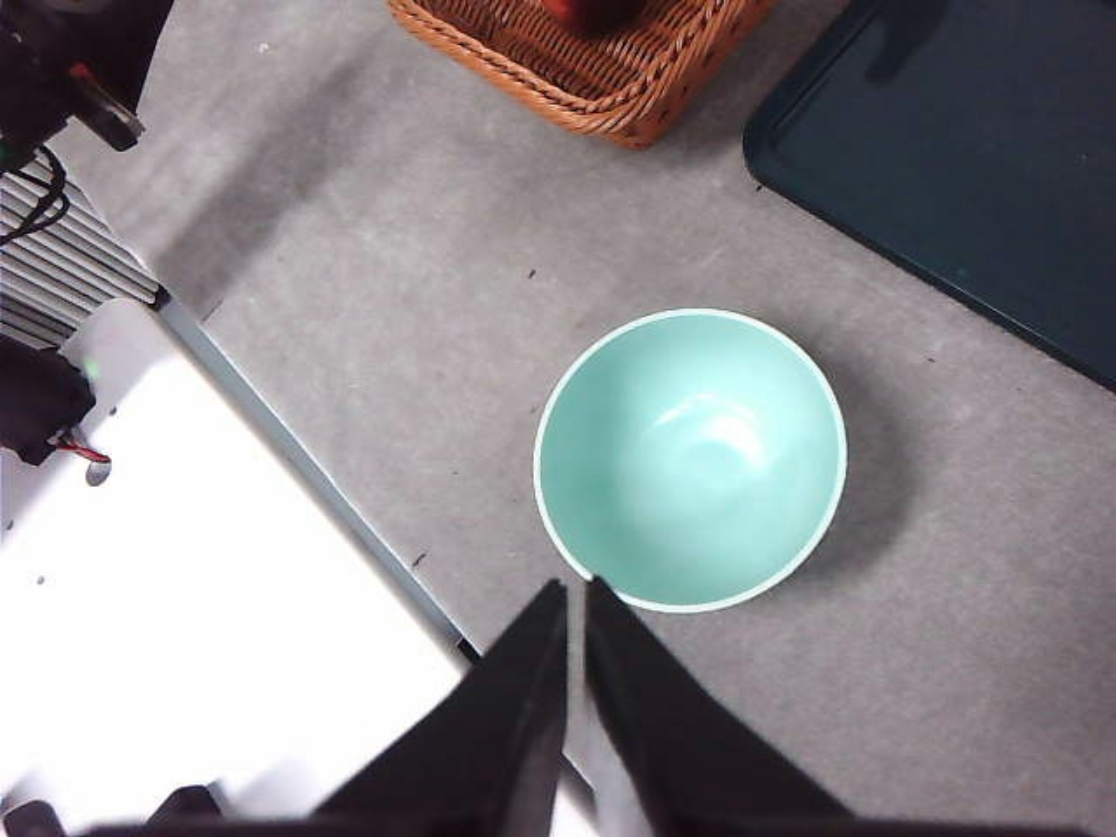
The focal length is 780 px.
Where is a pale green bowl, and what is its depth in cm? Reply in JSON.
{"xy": [691, 436], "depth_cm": 35.4}
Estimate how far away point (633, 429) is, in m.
0.353
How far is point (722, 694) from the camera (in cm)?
32.0
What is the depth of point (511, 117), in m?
0.456
